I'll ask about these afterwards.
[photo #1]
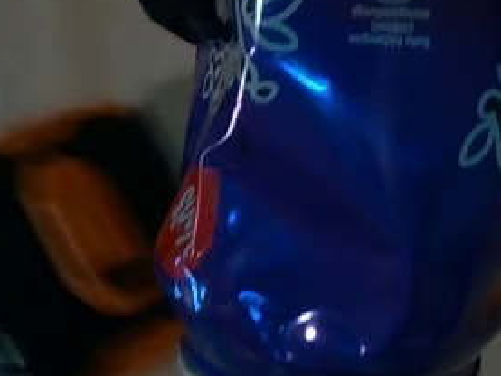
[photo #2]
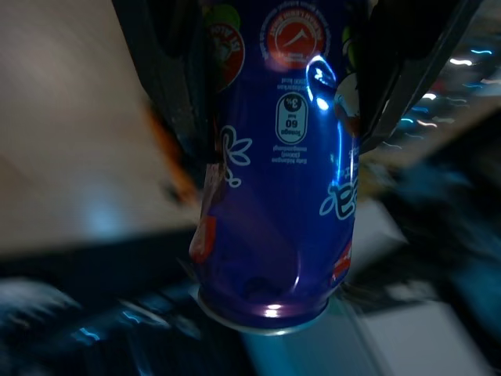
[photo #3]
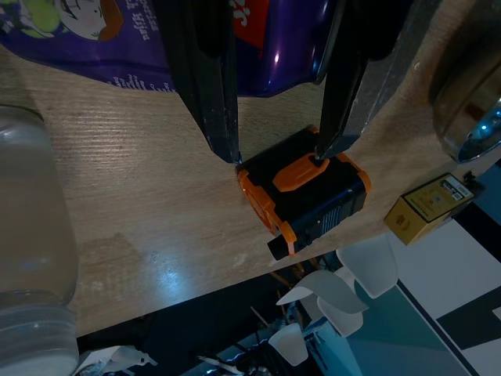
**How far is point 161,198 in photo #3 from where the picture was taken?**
255mm

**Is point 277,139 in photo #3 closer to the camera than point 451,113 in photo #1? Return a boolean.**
False

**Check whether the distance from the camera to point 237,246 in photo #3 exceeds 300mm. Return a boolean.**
True

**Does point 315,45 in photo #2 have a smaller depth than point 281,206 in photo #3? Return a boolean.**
True

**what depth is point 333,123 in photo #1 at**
73mm

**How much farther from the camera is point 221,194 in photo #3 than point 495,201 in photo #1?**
219mm

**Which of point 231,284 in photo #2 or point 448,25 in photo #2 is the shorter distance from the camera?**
Point 448,25 in photo #2

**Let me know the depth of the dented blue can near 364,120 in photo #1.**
72mm

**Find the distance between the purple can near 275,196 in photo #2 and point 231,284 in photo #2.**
27mm

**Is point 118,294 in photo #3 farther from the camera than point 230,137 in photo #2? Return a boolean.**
True

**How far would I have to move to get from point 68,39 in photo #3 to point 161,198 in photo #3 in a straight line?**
144mm

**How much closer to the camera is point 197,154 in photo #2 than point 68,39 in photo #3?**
42mm

